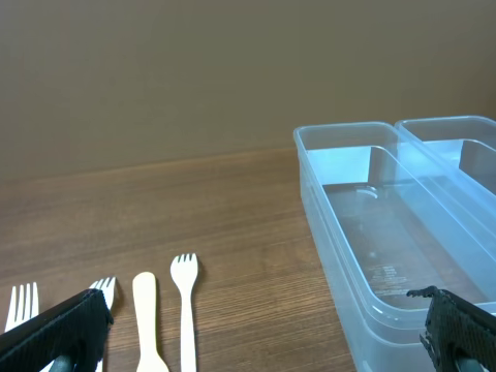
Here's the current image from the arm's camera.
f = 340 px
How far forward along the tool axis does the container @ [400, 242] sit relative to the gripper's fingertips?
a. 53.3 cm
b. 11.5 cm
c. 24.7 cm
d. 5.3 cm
c
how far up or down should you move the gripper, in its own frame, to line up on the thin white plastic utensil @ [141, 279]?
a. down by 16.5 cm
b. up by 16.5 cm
a
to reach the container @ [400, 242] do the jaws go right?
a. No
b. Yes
b
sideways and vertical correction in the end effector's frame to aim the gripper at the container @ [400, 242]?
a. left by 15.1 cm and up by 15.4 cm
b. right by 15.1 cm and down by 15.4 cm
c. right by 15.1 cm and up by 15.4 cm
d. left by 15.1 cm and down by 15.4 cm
b
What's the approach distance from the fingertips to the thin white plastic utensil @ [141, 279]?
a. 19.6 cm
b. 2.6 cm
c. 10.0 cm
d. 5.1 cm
a
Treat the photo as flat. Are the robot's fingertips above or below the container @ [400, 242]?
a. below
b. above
a
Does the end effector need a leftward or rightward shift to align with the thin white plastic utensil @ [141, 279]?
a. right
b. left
b
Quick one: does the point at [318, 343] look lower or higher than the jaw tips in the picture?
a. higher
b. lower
b
